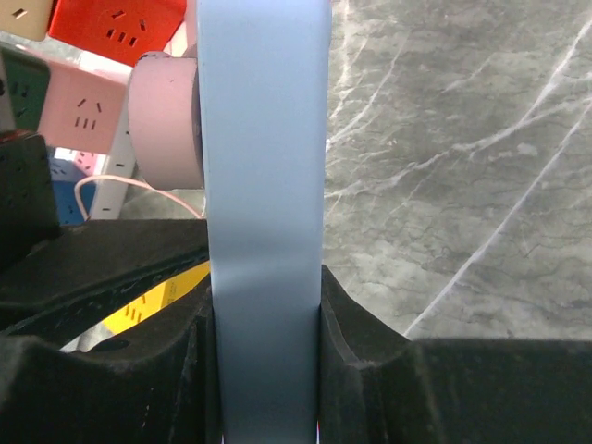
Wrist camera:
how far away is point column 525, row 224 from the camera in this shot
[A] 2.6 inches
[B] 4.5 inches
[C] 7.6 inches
[C]
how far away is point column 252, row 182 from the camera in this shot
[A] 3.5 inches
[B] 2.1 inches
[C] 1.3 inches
[A]
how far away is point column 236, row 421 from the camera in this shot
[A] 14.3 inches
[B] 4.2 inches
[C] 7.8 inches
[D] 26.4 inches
[B]
